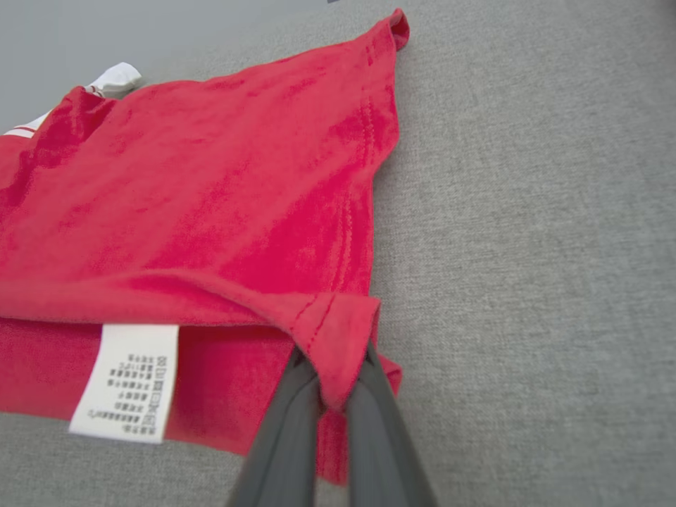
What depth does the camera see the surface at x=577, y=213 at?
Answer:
13.1 cm
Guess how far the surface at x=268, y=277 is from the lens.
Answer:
14.1 cm
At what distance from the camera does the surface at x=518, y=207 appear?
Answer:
13.8 cm
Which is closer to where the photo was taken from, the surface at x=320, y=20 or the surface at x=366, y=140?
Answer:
the surface at x=366, y=140
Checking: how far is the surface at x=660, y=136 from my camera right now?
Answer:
14.0 cm
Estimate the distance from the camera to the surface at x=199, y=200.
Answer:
18.0 cm
